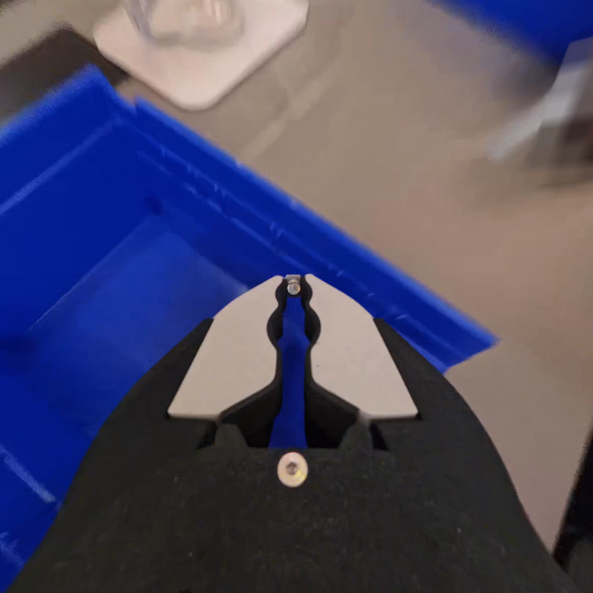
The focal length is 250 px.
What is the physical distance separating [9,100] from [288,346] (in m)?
0.39

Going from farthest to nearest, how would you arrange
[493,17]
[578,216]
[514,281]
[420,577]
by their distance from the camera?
[493,17] > [578,216] > [514,281] > [420,577]

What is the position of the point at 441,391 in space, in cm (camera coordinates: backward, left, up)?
(-6.8, -4.0, -2.6)

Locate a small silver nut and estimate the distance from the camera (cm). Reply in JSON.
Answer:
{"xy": [293, 286], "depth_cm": 12.7}

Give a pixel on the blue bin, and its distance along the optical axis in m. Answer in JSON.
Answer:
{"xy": [96, 256], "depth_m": 0.217}

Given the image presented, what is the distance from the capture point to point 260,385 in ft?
0.23

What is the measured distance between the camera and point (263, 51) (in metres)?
0.30

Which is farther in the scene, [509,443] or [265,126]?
[265,126]

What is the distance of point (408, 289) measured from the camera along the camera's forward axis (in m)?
0.13

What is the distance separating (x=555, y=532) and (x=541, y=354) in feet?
0.46

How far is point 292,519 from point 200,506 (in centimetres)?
1.6

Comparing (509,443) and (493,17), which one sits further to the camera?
(493,17)

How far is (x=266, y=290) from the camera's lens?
4.38 inches

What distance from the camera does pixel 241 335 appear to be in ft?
0.28

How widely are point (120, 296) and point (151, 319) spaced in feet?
0.12

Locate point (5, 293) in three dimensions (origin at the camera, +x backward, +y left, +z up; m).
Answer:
(-0.175, 0.205, 0.002)

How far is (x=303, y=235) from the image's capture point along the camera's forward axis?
0.14m

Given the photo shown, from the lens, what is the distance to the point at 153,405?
0.07 metres

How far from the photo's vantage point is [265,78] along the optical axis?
0.29m
